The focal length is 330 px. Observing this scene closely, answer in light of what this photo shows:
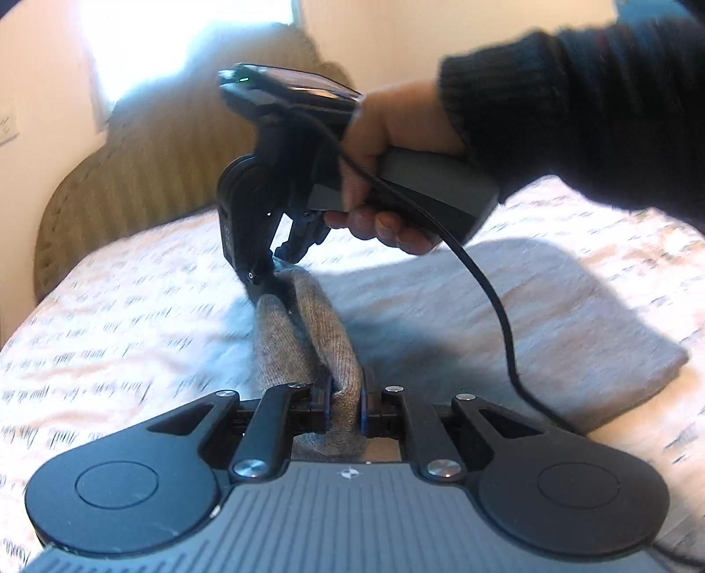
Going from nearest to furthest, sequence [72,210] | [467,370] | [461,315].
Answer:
[467,370] → [461,315] → [72,210]

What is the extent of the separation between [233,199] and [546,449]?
18.6 cm

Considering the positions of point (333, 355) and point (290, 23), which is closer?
point (333, 355)

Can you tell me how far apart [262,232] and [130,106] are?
98.5cm

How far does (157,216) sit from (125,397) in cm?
86.3

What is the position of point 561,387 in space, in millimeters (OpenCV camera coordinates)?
(153, 66, 193)

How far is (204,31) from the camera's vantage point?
2.749 ft

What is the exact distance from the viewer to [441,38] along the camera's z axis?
1.539 metres

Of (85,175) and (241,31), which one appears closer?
(85,175)

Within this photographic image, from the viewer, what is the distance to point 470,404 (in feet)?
0.295

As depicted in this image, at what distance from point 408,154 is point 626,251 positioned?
390 millimetres

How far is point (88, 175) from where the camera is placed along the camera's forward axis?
68.2cm

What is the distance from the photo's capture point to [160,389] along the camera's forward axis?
24.7 cm

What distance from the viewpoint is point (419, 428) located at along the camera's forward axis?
7.7 cm

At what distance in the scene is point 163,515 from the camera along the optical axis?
4.2cm

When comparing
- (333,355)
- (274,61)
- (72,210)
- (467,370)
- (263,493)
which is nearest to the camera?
(263,493)

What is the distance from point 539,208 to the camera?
496 mm

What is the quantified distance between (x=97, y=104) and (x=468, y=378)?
118.3 cm

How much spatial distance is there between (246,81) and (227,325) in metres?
0.237

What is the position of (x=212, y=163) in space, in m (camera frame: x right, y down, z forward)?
(-0.488, -0.476, 1.039)

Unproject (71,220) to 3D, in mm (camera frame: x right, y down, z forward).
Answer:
(-790, -216, 667)

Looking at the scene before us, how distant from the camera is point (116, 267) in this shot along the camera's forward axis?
0.543 metres

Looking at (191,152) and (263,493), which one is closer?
(263,493)
